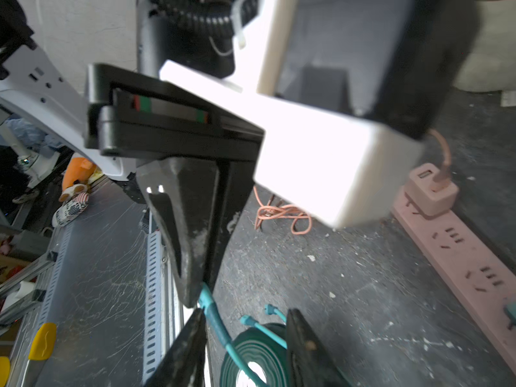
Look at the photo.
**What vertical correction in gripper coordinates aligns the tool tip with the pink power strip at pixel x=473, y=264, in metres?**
Down: 0.066 m.

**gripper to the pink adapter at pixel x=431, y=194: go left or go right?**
Right.

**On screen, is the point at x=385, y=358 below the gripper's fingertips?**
Yes.

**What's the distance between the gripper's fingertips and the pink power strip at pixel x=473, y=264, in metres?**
Around 0.252 m.

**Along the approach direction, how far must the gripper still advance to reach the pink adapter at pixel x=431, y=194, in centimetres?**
Around 13.5 cm.

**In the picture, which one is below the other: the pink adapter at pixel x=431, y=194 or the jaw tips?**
The jaw tips.

